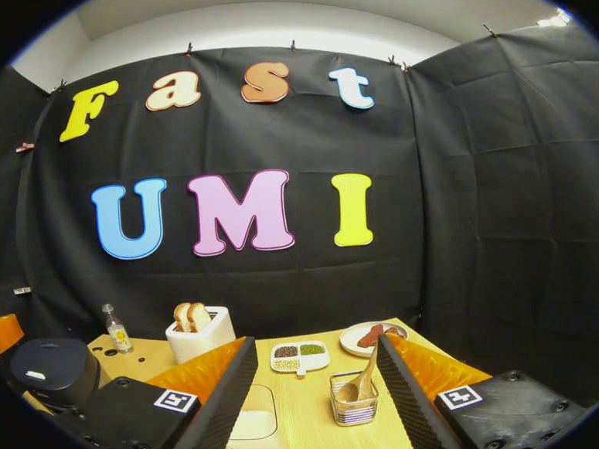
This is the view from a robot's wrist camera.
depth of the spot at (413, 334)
65.9 cm
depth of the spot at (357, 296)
98.1 cm
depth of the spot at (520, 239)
66.9 cm
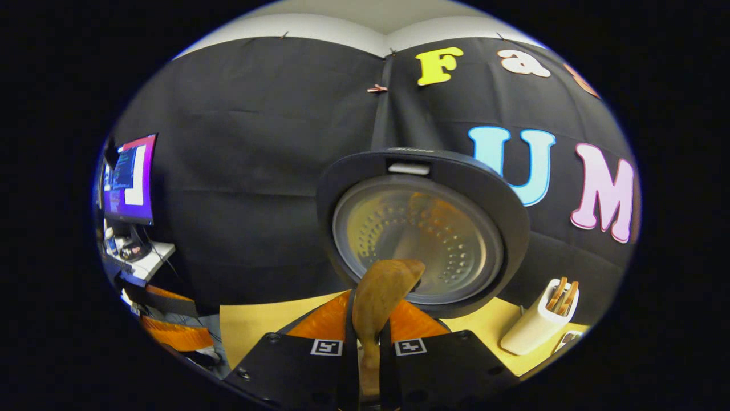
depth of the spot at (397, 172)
16.1 cm
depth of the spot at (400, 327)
8.2 cm
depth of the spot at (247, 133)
58.3 cm
